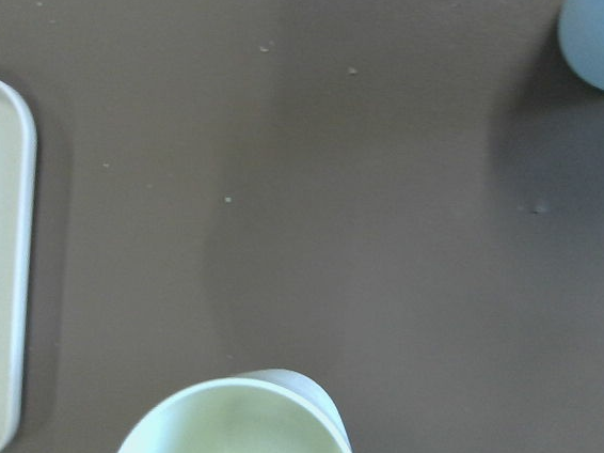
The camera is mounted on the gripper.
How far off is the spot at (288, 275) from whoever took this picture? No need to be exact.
around 10 in

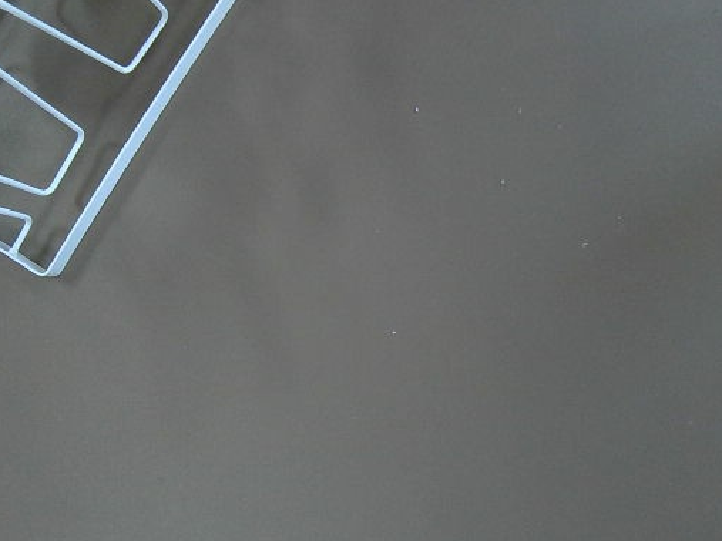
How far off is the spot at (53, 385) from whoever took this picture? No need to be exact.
around 16 in

